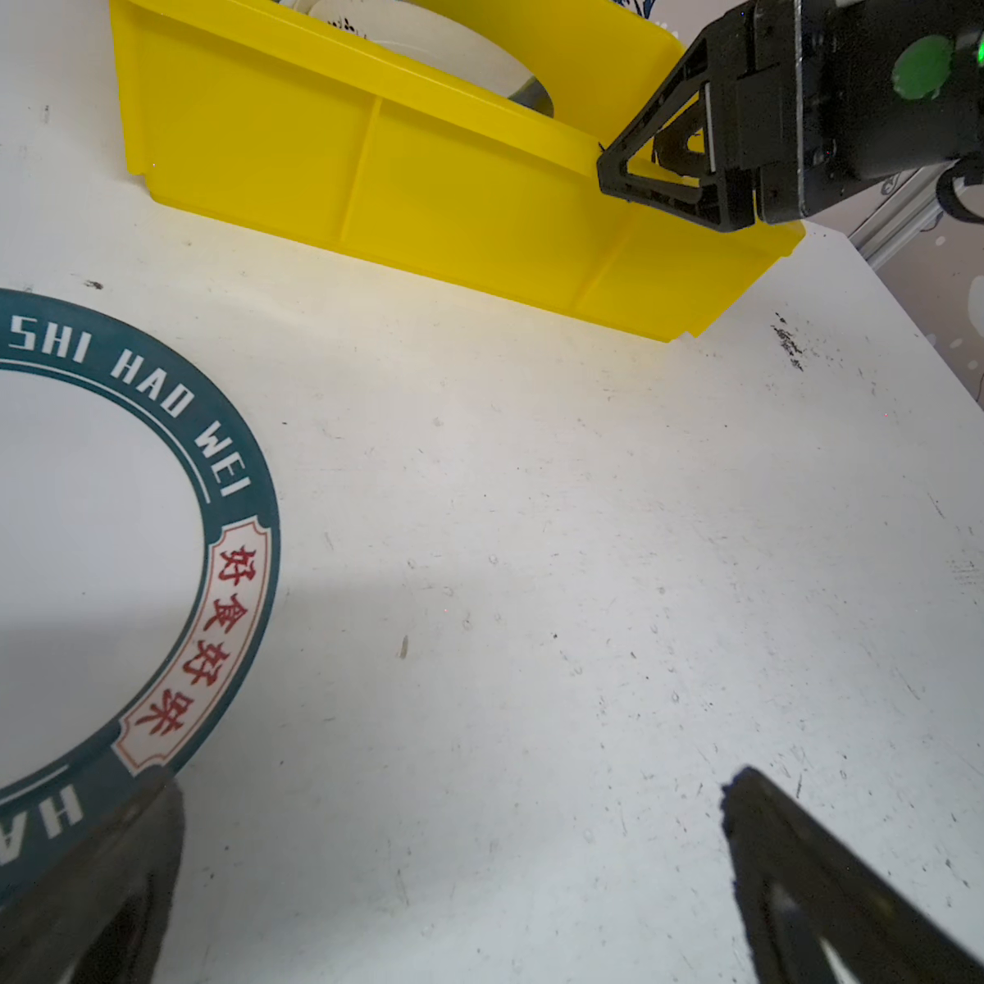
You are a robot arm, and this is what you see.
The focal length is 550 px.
**Measure the sideways offset of the yellow plastic bin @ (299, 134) from the jaws.**
Around 6.5 cm left.

**If we only count the gripper's forward direction, how far is the yellow plastic bin from the fingertips?**
Roughly 22.6 cm ahead of the tips.

